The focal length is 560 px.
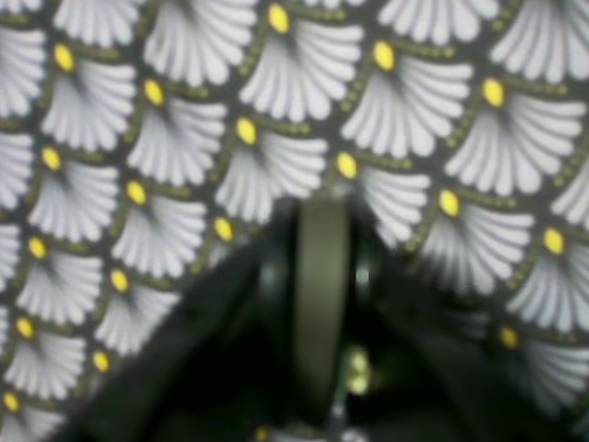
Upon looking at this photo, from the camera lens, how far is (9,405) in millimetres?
183

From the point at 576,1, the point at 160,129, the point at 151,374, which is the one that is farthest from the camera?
the point at 160,129

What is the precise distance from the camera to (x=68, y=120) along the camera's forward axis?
0.514ft

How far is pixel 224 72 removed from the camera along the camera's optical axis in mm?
143

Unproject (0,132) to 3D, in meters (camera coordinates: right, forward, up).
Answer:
(-0.083, 0.162, 0.025)

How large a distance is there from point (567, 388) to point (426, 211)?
58 mm

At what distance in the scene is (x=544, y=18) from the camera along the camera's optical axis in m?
0.124

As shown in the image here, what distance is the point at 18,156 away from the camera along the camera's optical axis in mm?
162

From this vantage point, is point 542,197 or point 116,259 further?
point 116,259

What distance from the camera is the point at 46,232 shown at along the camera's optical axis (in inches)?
6.52

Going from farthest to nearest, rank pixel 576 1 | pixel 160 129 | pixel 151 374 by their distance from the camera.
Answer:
pixel 160 129
pixel 576 1
pixel 151 374

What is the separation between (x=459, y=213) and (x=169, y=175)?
3.00 inches

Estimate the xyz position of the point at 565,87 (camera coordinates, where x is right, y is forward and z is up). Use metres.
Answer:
(0.061, 0.126, 0.030)

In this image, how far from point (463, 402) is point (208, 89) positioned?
0.344 feet

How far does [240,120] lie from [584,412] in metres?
0.116

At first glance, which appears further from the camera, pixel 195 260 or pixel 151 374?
pixel 195 260

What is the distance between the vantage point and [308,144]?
143 millimetres

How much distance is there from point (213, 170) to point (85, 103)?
0.130 feet

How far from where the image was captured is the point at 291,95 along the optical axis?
0.462 ft

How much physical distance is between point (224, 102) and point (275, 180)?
23mm

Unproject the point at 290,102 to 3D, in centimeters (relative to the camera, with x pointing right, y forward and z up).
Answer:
(-0.1, 14.1, 2.9)

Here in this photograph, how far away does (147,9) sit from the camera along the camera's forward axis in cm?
14.4

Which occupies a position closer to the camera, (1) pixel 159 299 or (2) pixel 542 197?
(2) pixel 542 197
